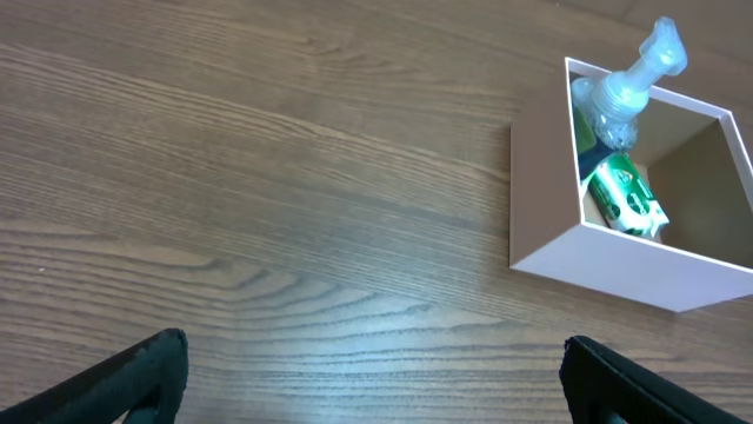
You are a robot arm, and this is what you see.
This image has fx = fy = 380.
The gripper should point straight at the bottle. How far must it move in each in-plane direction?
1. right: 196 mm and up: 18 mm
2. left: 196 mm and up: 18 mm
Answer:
1
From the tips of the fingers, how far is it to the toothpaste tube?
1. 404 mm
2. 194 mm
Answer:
1
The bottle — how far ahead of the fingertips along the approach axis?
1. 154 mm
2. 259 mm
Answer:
2
